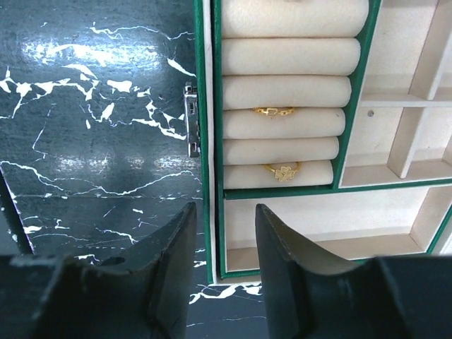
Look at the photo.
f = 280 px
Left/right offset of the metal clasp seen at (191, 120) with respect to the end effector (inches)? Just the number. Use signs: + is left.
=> 0.6
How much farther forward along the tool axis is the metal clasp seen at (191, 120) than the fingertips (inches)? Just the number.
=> 0.8
